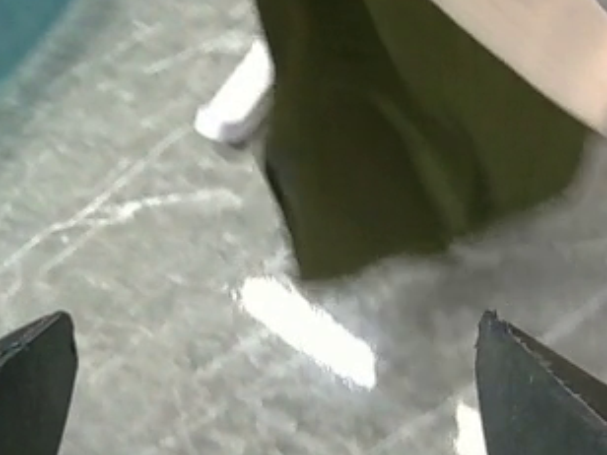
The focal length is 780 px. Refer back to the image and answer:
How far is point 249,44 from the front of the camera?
0.613 metres

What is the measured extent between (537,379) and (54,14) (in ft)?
2.278

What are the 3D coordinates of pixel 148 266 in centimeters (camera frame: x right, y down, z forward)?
(-10.9, 2.8, 54.4)

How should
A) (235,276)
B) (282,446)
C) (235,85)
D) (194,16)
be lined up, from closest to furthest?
(282,446) → (235,276) → (235,85) → (194,16)

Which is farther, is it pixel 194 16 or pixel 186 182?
pixel 194 16

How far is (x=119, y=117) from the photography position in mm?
624

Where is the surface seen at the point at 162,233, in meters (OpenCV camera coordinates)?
(-0.101, 0.004, 0.554)

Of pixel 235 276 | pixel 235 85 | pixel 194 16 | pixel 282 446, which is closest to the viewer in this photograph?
pixel 282 446

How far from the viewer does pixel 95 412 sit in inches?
19.84

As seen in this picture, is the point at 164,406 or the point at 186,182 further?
the point at 186,182

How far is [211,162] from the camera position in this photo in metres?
0.569

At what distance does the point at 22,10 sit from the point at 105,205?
0.823 ft

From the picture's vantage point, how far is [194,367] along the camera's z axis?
49.4cm

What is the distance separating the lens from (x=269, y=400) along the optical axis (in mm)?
466

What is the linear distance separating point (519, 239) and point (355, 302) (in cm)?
10.5

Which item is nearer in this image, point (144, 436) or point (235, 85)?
point (144, 436)

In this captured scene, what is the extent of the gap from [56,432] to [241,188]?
0.415 metres

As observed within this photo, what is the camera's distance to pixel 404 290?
47.0 centimetres

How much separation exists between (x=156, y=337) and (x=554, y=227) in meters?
0.262

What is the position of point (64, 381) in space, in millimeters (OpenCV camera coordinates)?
(-45, 29, 144)

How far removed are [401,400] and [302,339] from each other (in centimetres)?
7.4

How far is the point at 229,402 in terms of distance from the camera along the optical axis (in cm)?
47.4

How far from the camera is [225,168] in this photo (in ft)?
1.843
